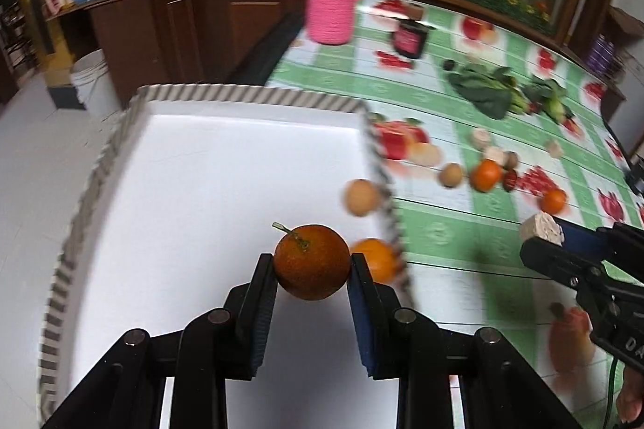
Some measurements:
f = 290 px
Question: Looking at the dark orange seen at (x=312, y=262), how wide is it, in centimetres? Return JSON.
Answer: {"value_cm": 3.0}

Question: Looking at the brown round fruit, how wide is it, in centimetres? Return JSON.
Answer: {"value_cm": 3.0}

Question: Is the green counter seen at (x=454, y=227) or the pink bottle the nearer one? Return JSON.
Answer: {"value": "green counter"}

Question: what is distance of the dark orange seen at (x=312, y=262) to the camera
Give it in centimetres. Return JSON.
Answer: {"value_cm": 10.2}

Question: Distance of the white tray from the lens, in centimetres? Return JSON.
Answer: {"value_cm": 22.4}

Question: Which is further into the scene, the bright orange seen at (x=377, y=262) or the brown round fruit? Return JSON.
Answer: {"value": "brown round fruit"}

